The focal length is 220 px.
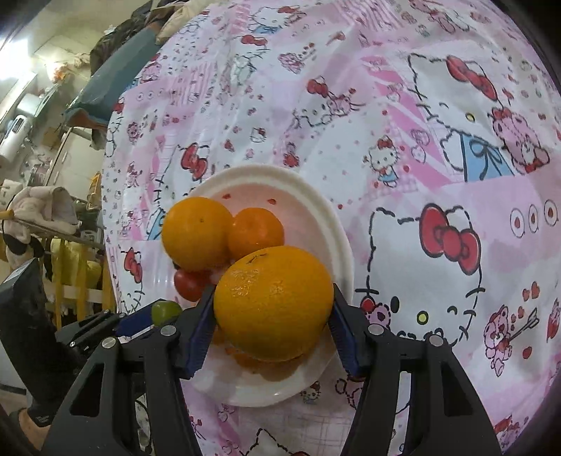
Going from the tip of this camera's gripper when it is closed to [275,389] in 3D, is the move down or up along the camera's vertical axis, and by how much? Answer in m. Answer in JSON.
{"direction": "down", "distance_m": 0.069}

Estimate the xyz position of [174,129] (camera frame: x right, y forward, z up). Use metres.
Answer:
(-0.151, 0.281, 0.160)

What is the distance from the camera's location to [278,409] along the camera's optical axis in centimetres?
13.3

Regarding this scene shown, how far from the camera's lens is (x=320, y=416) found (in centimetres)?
11.5

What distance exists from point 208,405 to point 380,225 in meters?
0.230

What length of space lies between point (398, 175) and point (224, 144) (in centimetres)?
17.9

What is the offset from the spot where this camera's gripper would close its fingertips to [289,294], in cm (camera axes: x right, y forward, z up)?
(0.6, -4.3, 1.2)

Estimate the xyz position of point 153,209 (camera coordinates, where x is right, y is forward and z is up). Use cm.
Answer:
(-15.9, 25.9, 3.2)

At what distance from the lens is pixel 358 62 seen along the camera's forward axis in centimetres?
15.6

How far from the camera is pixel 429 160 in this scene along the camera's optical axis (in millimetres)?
110

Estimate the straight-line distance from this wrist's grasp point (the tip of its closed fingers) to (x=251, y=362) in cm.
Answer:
7.1

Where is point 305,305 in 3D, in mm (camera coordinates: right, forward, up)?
(14, 87, -30)

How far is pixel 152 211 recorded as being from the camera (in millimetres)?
259

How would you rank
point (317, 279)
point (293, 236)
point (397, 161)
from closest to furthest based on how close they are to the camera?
point (317, 279) < point (397, 161) < point (293, 236)

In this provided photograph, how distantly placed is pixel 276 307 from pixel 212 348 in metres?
0.127

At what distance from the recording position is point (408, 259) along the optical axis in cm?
10.7

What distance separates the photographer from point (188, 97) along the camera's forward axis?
11.27 inches

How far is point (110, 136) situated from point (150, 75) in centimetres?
15.0

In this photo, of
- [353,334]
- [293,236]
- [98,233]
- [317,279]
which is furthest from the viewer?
[98,233]

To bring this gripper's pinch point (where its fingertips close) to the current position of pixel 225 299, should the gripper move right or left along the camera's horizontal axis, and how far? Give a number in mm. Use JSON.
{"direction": "left", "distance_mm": 22}

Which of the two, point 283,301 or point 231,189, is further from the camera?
point 231,189

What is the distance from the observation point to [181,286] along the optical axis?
18.2 centimetres

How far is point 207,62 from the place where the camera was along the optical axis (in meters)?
0.291

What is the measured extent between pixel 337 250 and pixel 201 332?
0.089 metres

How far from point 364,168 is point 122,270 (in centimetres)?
30.7

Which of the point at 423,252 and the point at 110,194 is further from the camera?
the point at 110,194
